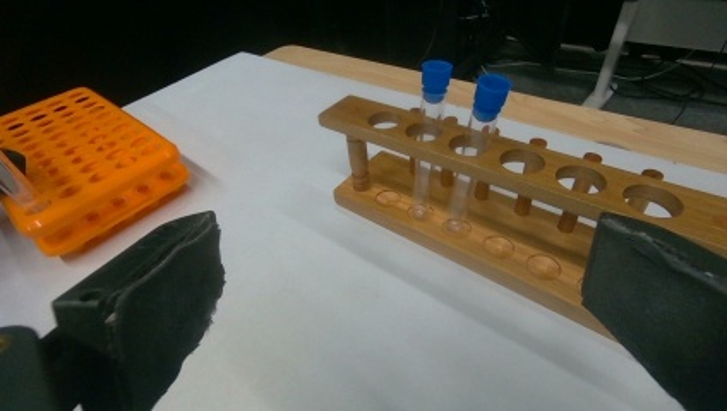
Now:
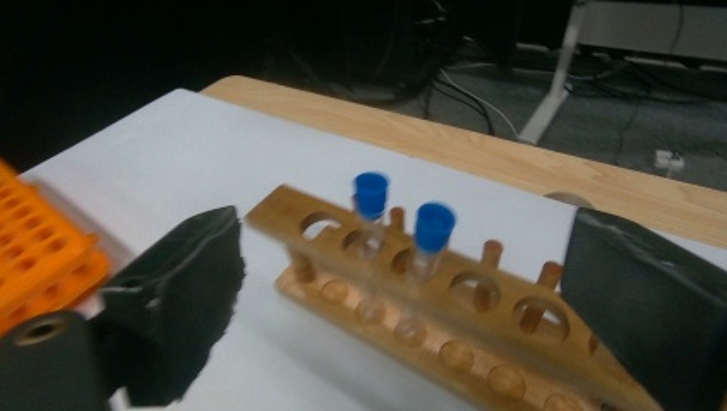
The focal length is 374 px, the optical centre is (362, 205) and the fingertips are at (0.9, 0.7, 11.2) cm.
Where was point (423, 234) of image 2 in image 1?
[483, 92]
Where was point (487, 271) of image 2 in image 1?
[535, 149]
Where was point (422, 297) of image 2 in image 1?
[476, 163]
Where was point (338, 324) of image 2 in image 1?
[390, 226]
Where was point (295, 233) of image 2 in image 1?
[364, 124]
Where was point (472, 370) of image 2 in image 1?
[512, 257]
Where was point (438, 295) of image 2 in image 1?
[490, 162]
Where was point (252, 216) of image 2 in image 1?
[324, 115]
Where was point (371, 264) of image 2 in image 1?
[430, 144]
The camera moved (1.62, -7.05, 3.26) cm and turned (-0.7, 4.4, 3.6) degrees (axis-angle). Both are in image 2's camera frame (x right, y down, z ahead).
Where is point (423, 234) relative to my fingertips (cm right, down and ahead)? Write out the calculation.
In image 1: (483, 92)
Lens distortion: small
Corrected for the turn = (483, 92) rotated by (0.7, -4.4, -3.6) degrees = (445, 83)
Disparity in y = 83 − 234 = -151 px
Pixels from centre = 83 − 205 = -122 px
Depth = (focal length × move down − pixels from centre × move ahead) / disparity = (374 × (-7.05) − (-122) × 3.26) / (-151) = (-2636.7 − (-397.72)) / (-151) = -2238.98 / (-151) = 14.8 cm
Right of the camera = (x − centre x) × depth / focal length = (423 − 362) × 14.8 / 374 = 2.4 cm
Down from the camera = (y − centre y) × depth / focal length = (234 − 205) × 14.8 / 374 = 1.1 cm
From the fingertips = (right, down, depth) − fingertips = (2.4, 1.1, 14.8) − (0.9, 0.7, 11.2) = (1.5, 0.4, 3.6) cm
Would the fingertips close on that exact spot? no
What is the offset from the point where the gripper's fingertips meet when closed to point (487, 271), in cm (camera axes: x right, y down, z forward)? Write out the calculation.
In image 1: (535, 149)
Lens distortion: small
Corrected for the turn = (535, 149) rotated by (0.7, -4.4, -3.6) degrees = (498, 137)
Disparity in y = 137 − 271 = -134 px
Pixels from centre = 137 − 205 = -68 px
Depth = (focal length × move down − pixels from centre × move ahead) / disparity = (374 × (-7.05) − (-68) × 3.26) / (-134) = (-2636.7 − (-221.68)) / (-134) = -2415.02 / (-134) = 18.0 cm
Right of the camera = (x − centre x) × depth / focal length = (487 − 362) × 18.0 / 374 = 6.0 cm
Down from the camera = (y − centre y) × depth / focal length = (271 − 205) × 18.0 / 374 = 3.2 cm
From the fingertips = (right, down, depth) − fingertips = (6.0, 3.2, 18.0) − (0.9, 0.7, 11.2) = (5.1, 2.5, 6.8) cm
Would the fingertips close on that exact spot? no
